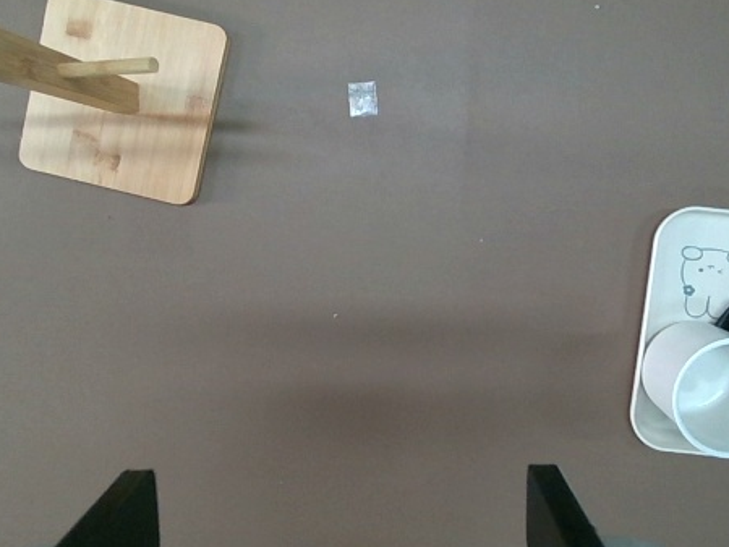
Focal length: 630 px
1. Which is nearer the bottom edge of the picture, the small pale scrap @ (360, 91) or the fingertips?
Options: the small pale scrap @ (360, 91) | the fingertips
the fingertips
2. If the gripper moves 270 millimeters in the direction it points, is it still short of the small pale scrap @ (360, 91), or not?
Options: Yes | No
Yes
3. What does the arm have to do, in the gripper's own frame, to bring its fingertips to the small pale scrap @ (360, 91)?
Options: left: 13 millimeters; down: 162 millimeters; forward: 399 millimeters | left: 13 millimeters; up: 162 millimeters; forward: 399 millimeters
left: 13 millimeters; up: 162 millimeters; forward: 399 millimeters
